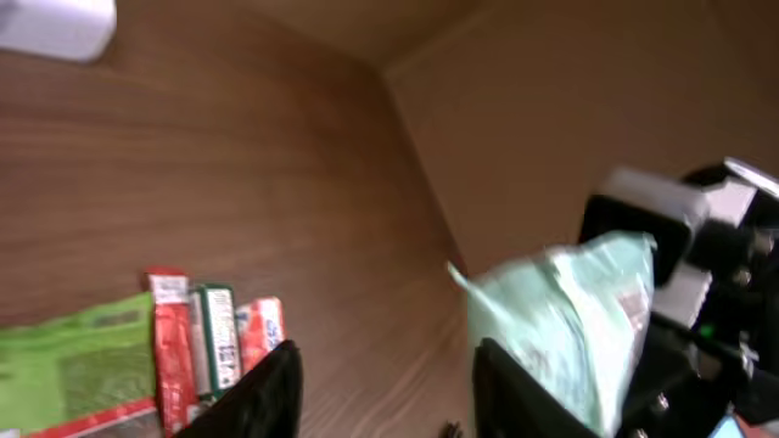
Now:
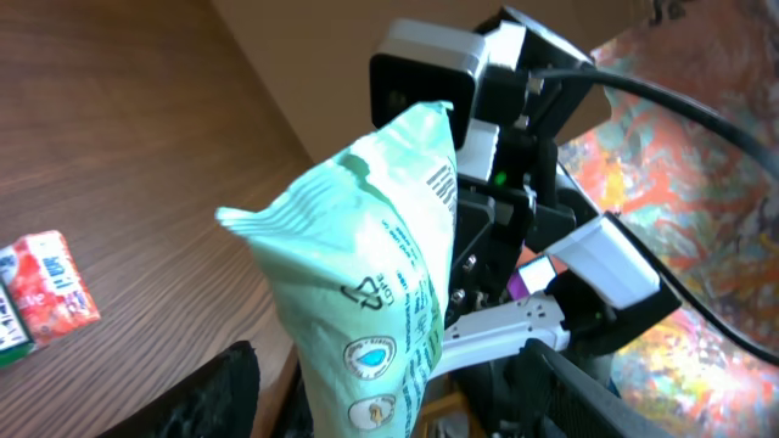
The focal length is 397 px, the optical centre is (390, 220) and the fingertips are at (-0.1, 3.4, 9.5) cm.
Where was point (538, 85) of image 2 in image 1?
[767, 245]
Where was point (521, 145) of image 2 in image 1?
[740, 300]
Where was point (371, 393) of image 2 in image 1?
out of view
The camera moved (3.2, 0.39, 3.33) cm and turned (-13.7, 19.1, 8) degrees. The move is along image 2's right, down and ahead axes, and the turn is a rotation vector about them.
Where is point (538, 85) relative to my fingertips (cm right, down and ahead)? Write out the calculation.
Same point in image 1: (767, 245)
Lens distortion: small, but there's too little parallax to triangulate reliably
Depth by eye ≈ 20.8 cm
Right of the camera = (x − centre x) × depth / focal length = (538 − 390) × 20.8 / 397 = 7.8 cm
Down from the camera = (y − centre y) × depth / focal length = (85 − 220) × 20.8 / 397 = -7.1 cm
From the fingertips = (right, down, depth) − fingertips = (7.8, -7.1, 20.8) − (-0.1, 3.4, 9.5) = (7.9, -10.5, 11.3) cm
Between the fingers? no
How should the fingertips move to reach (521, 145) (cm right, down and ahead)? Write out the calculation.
Same point in image 1: (740, 300)
Lens distortion: small, but there's too little parallax to triangulate reliably
Depth by eye ≈ 25.0 cm
Right of the camera = (x − centre x) × depth / focal length = (521 − 390) × 25.0 / 397 = 8.2 cm
Down from the camera = (y − centre y) × depth / focal length = (145 − 220) × 25.0 / 397 = -4.7 cm
From the fingertips = (right, down, depth) − fingertips = (8.2, -4.7, 25.0) − (-0.1, 3.4, 9.5) = (8.3, -8.1, 15.5) cm
Between the fingers? no
